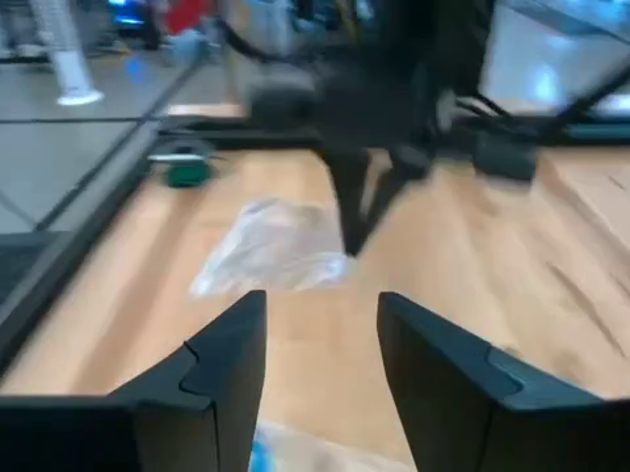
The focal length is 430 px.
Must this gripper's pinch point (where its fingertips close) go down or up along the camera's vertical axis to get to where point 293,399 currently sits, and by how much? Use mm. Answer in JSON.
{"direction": "down", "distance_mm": 86}

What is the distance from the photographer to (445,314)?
0.334 metres

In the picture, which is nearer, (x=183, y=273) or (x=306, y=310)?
(x=306, y=310)

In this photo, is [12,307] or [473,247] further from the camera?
[473,247]

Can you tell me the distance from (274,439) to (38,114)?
3222mm

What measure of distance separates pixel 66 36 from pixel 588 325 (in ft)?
10.633

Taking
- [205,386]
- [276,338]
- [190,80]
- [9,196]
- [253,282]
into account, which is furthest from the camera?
[190,80]

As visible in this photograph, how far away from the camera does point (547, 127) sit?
553mm

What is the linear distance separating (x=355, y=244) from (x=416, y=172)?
6.9cm

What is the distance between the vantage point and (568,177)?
1.641 ft

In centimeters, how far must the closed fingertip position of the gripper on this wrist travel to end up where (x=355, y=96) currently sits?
17.4

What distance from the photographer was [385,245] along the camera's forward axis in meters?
0.404

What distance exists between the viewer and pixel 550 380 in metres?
0.065

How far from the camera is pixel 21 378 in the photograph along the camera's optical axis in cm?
28.4

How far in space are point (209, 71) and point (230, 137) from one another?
10.342ft

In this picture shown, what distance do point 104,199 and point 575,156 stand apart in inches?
21.95

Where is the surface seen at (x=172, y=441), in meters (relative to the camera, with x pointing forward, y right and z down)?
(0.040, -0.014, 0.020)

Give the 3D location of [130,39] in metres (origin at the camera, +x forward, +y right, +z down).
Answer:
(3.568, -1.596, -1.696)

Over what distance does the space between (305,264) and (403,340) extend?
0.295 metres

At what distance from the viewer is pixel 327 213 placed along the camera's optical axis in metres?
0.447

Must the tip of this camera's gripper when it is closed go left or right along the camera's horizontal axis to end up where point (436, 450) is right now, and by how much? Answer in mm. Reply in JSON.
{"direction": "right", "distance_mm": 19}

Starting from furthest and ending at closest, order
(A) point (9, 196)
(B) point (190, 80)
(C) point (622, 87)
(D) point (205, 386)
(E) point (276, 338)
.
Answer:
(B) point (190, 80)
(A) point (9, 196)
(C) point (622, 87)
(E) point (276, 338)
(D) point (205, 386)

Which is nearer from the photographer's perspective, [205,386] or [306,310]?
[205,386]

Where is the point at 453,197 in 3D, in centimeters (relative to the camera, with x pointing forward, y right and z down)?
(47.1, 14.9, -4.2)

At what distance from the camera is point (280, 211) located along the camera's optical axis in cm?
45.1

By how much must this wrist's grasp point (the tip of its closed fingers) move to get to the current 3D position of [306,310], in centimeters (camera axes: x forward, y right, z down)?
(22.8, -1.0, 3.9)

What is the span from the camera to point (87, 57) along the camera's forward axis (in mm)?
3596
